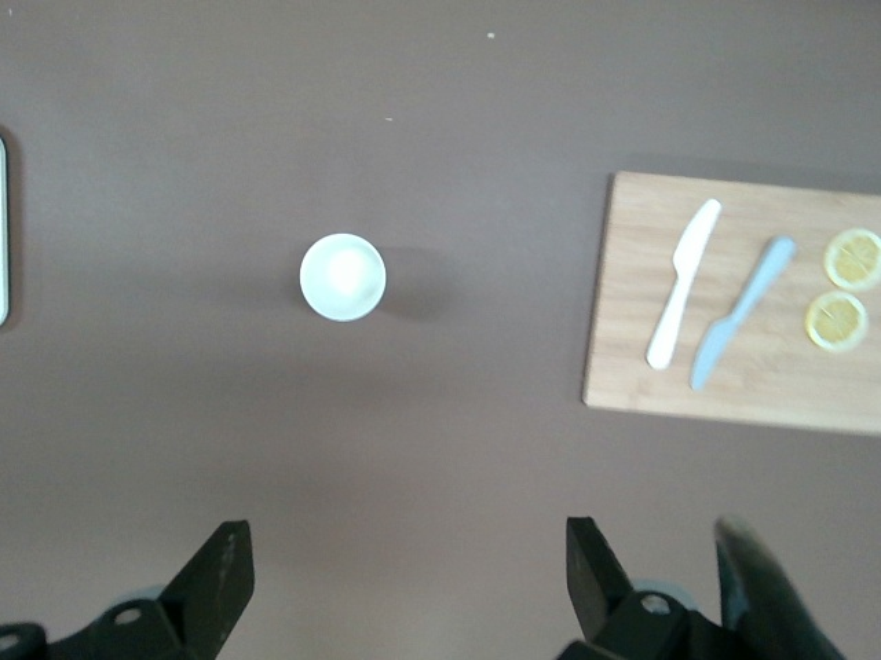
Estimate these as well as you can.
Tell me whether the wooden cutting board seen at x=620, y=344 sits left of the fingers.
no

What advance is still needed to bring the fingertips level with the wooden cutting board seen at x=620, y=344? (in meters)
about 0.38 meters

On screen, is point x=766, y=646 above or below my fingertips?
below

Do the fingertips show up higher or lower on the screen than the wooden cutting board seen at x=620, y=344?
lower

